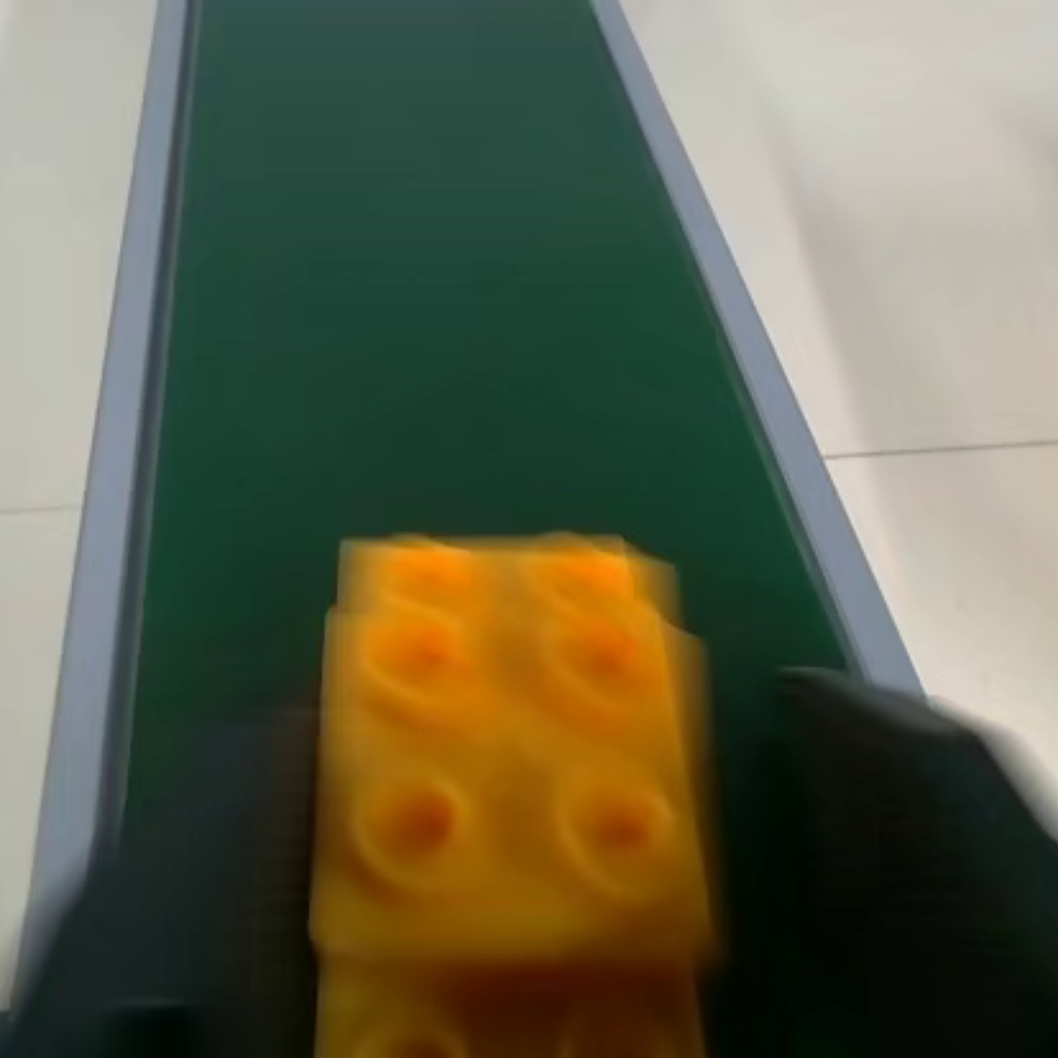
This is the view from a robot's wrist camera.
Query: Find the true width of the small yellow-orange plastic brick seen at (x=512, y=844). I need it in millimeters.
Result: 33
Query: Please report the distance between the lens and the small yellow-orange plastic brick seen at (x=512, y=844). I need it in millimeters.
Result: 83
